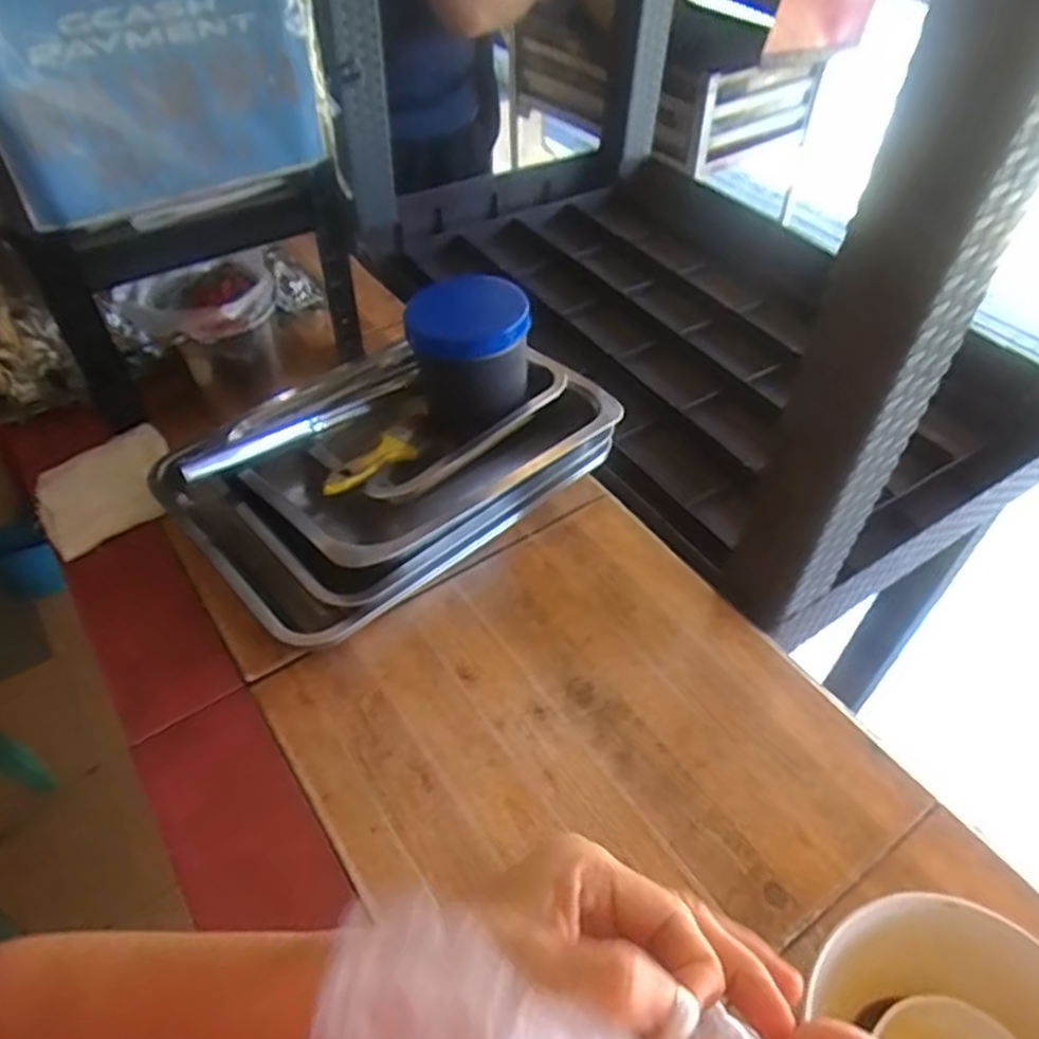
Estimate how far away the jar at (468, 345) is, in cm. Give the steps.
Opposite edges: (467, 274), (467, 434)
True size across the line of sight ~ 15.7 cm
Apparent size = 434 - 274 = 160 px
Focal length ~ 760 px
Distance from the camera = focal length * true size / apparent size = 760 * 15.7 / 160 = 74.6 cm
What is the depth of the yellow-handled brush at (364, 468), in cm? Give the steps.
Opposite edges: (322, 487), (412, 442)
True size across the line of sight ~ 9.4 cm
Apparent size = sqrt((412 - 322)**2 + (487 - 442)**2) = 101 px
Distance from the camera = focal length * true size / apparent size = 760 * 9.4 / 101 = 70.7 cm
